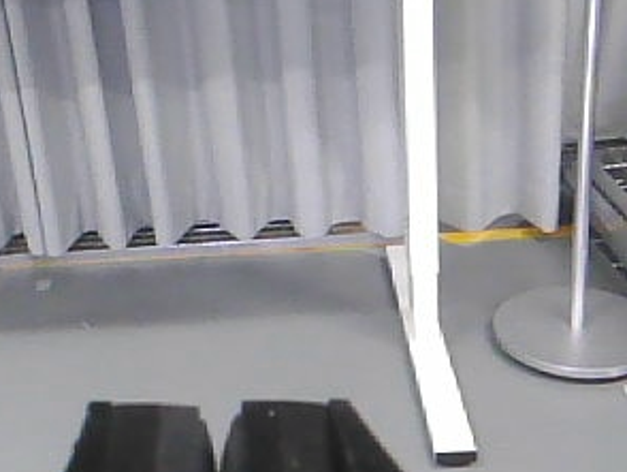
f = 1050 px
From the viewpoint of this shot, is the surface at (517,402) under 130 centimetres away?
no

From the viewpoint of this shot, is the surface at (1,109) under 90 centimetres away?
no

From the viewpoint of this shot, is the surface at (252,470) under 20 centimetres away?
yes

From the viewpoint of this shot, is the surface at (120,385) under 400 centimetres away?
yes

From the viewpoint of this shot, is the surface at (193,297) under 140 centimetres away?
no

